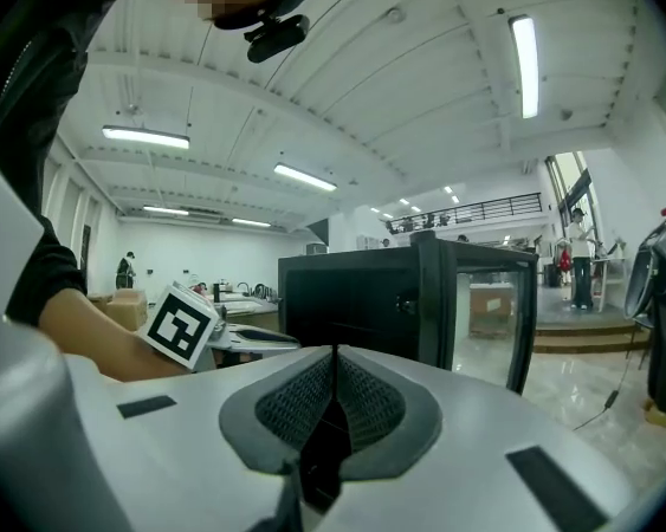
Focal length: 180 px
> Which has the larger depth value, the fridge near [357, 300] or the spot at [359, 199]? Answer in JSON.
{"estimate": "spot at [359, 199]"}
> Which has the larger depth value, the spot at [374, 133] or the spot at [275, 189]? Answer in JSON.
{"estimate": "spot at [275, 189]"}
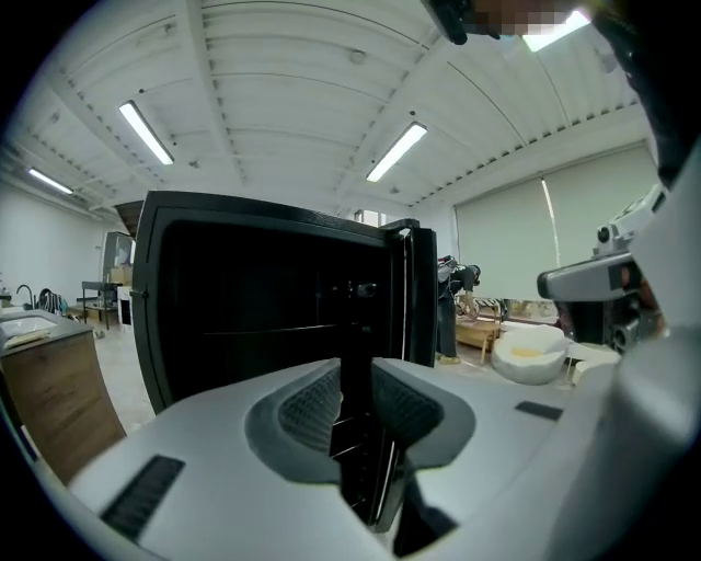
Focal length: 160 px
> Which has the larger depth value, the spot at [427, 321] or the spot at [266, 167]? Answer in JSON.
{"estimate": "spot at [266, 167]"}
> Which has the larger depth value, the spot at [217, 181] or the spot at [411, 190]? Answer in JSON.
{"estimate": "spot at [411, 190]"}
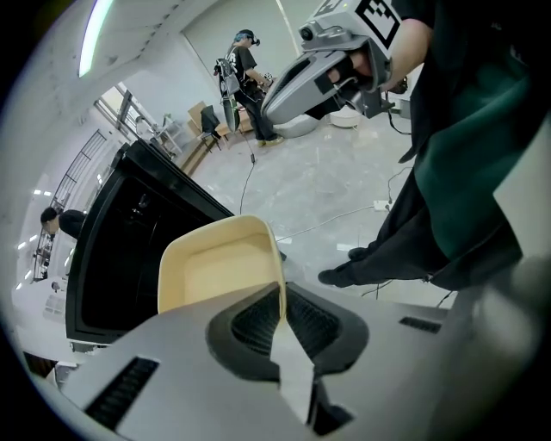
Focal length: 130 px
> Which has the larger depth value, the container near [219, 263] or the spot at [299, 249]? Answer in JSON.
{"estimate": "spot at [299, 249]"}
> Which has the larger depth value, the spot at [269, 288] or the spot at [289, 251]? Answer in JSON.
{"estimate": "spot at [289, 251]"}
